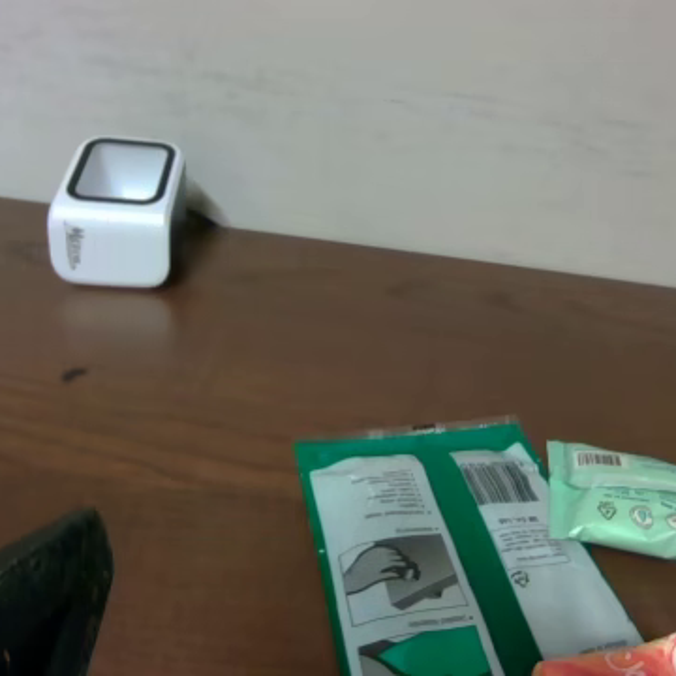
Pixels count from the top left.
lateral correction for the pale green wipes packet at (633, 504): Right
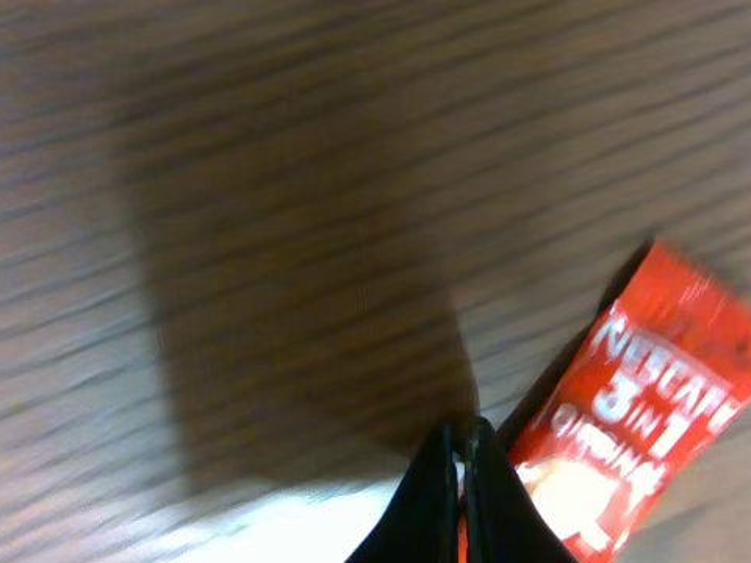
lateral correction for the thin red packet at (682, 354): Right
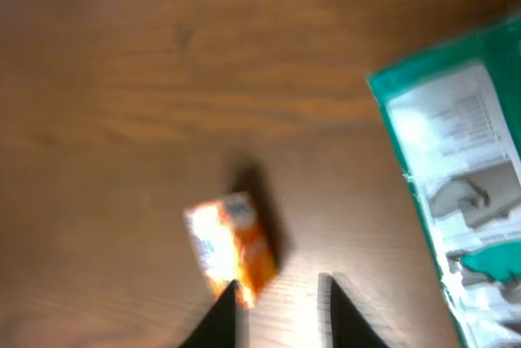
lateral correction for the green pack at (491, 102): Right
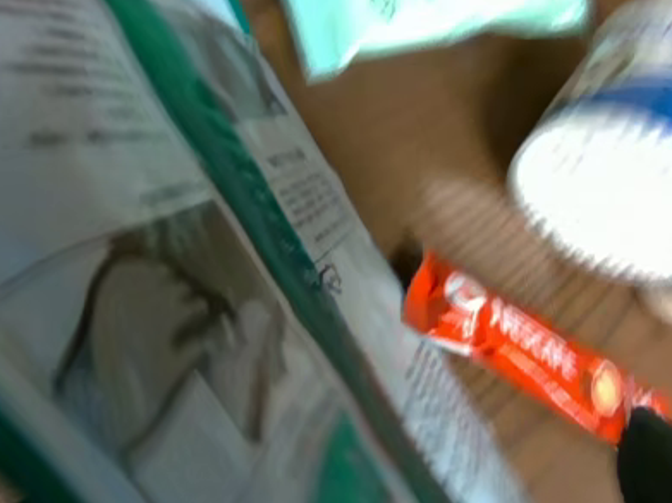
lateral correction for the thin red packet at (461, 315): Right
